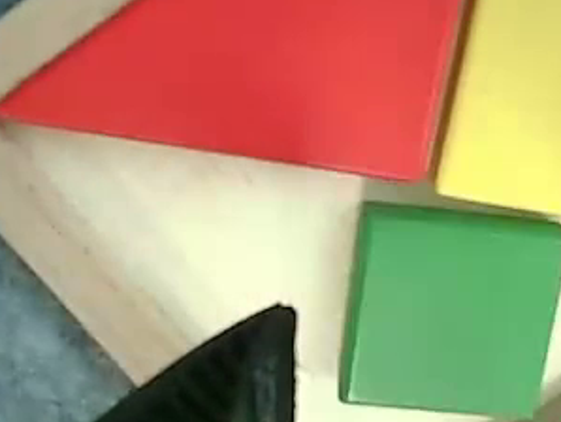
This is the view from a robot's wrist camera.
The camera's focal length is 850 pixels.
Looking at this photo, what's the depth of the square wooden tray near (113,306)? Give it in cm. Just the number.
14.5
Looking at this photo, what's the depth of the point at (61,70)? Give it in cm. Just the number.
13.1
Looking at this photo, what's the depth of the green square near (454,309)? Give it in cm. Just the number.
14.0
Looking at this photo, what's the depth of the point at (381,29)? Give it in cm. Just the number.
12.7
